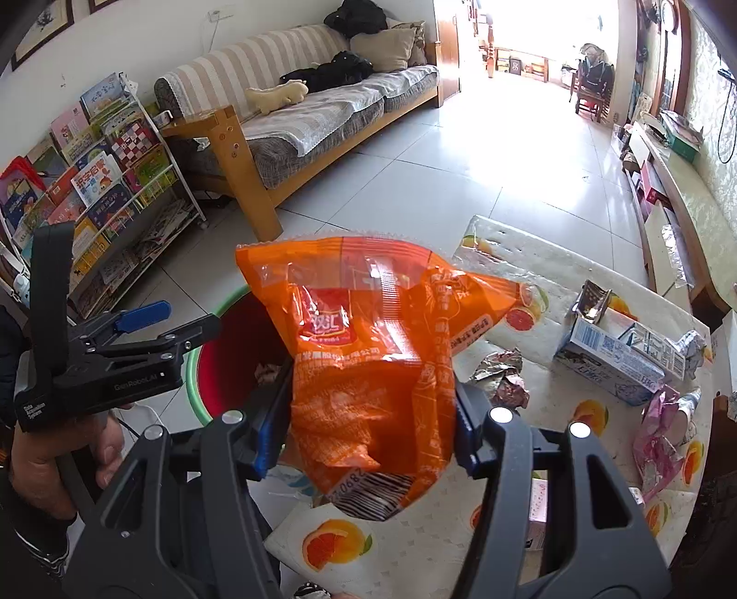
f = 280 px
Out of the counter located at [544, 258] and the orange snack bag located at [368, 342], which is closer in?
orange snack bag

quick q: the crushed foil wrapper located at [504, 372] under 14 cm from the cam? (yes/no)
No.

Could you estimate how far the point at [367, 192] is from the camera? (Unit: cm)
126

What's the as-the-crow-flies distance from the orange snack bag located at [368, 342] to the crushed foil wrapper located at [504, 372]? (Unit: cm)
20

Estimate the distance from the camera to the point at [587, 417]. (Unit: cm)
22

